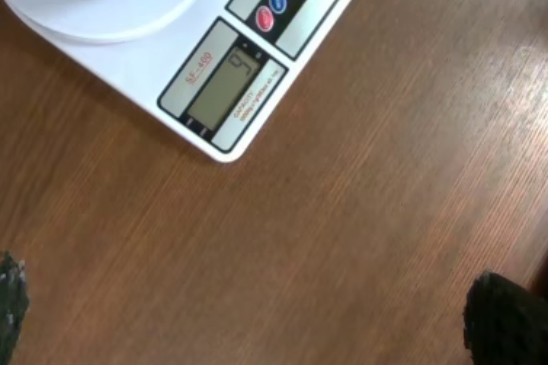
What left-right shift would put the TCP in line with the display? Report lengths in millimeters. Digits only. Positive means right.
-9
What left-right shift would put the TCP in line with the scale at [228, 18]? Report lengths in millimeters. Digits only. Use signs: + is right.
-15
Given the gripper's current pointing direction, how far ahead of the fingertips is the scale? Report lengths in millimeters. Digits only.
226
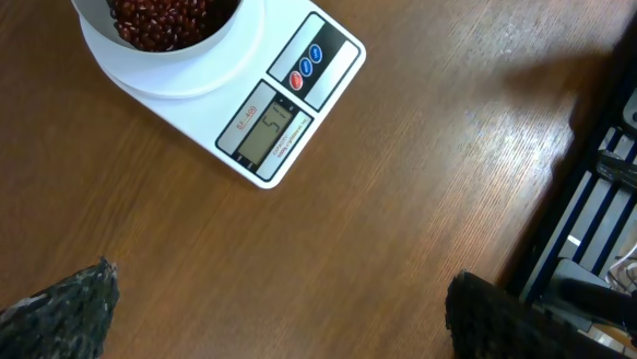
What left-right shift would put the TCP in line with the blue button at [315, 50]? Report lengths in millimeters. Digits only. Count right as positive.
+23
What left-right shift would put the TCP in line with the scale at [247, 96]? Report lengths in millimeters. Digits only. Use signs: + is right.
-33
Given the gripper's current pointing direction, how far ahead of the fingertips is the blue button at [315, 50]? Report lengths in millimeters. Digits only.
244
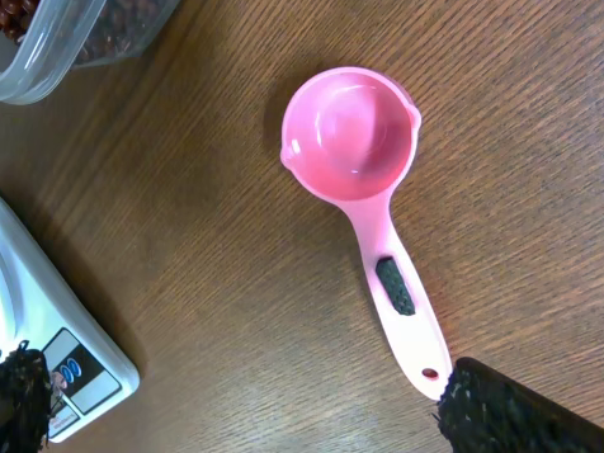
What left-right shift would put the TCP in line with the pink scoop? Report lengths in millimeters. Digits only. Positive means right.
+36
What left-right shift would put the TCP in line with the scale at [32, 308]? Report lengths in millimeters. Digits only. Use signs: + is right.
-150
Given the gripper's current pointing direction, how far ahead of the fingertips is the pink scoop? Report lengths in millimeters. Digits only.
84
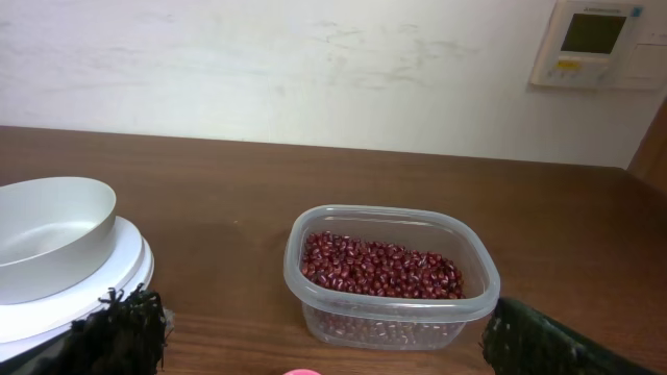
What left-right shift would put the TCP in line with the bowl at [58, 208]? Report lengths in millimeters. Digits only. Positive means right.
-253
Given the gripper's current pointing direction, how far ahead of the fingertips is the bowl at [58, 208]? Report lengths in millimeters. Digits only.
200
